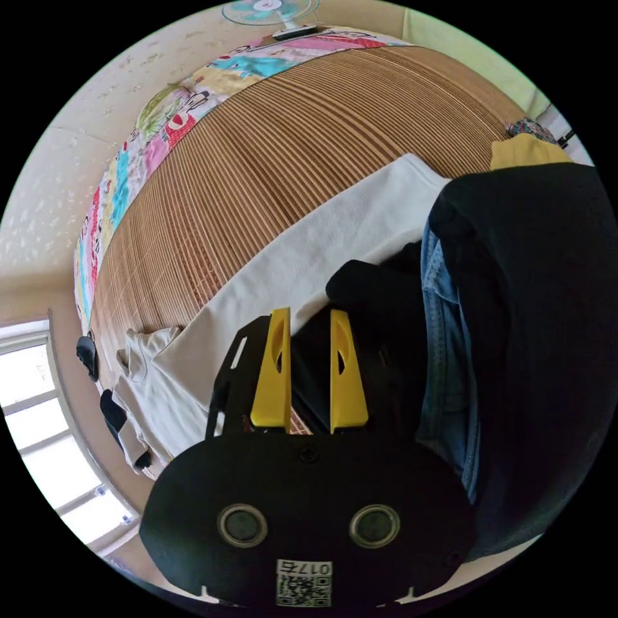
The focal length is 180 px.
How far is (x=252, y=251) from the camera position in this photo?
283mm

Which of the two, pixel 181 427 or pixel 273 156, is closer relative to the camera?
pixel 273 156

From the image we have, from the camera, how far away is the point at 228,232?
0.289 meters

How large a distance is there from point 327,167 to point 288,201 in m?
0.091

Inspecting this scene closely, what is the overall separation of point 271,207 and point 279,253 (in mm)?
84

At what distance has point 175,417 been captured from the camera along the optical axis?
36.2cm

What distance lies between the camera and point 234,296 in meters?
0.293

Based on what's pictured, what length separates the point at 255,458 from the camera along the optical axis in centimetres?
4.2

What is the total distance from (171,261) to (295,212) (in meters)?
0.305

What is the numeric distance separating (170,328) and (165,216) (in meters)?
0.286

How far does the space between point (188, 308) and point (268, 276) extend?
0.652 ft

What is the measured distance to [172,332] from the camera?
0.330 metres

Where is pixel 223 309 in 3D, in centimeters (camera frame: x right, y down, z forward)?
(-15.5, -1.2, 30.1)

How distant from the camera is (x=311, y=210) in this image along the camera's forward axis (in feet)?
0.827

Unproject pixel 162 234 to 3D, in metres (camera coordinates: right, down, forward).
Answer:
(-0.370, -0.203, 0.334)

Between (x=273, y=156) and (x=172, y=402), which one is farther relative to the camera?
(x=172, y=402)

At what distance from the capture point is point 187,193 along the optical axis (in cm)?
30.4

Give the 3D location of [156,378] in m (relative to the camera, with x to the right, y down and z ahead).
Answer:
(-0.420, 0.171, 0.365)

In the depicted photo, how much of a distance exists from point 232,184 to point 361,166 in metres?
0.242

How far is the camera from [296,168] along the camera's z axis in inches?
9.88

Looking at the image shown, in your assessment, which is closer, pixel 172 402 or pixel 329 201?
pixel 329 201
